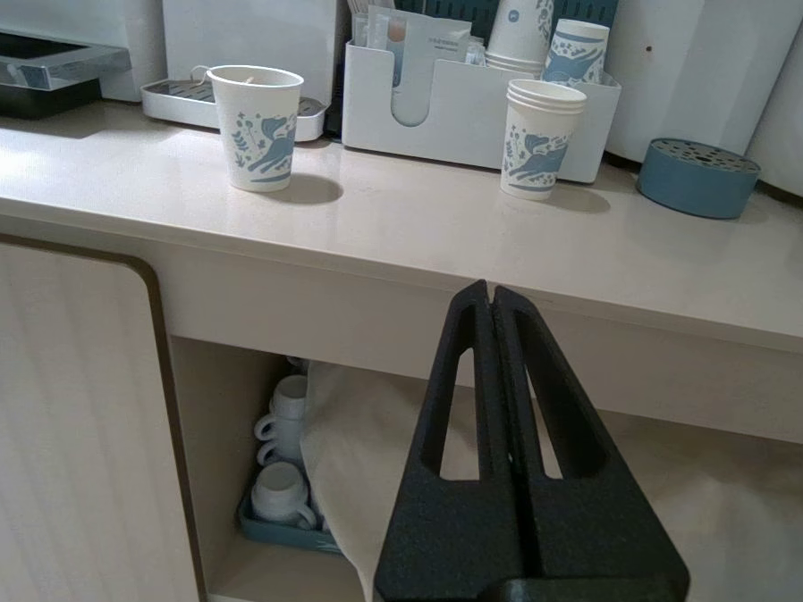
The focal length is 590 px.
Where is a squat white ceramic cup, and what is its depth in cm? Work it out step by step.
Pixel: (279, 497)
Opposite edges: (283, 463), (283, 523)
Span in pixels = 523 - 463 = 60 px
Physical span: about 7.8 cm
Depth = focal length * physical span / span in pixels = 590 * 7.8 / 60 = 76.7 cm
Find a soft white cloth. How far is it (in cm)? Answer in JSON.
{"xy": [748, 494], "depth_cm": 68.8}
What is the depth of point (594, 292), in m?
0.439
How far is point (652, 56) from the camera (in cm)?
65.5
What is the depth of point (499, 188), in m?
0.603
